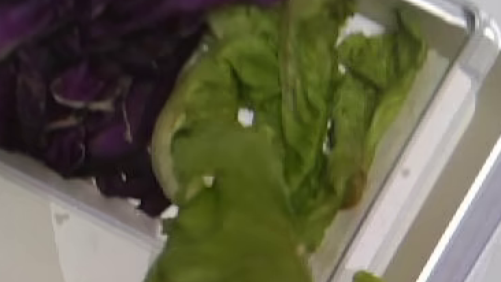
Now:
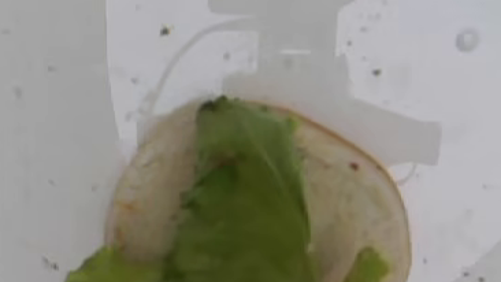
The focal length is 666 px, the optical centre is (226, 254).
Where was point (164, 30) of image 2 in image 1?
out of view
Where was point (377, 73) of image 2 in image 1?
out of view
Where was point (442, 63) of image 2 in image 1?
out of view
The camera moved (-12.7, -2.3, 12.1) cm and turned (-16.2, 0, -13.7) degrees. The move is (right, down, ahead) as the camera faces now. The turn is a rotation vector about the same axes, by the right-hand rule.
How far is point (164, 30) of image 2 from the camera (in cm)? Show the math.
Same point in image 1: out of view, so can't triangulate
Depth ≈ 18.7 cm
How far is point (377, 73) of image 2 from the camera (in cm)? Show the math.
Same point in image 1: out of view, so can't triangulate
Depth ≈ 18.6 cm
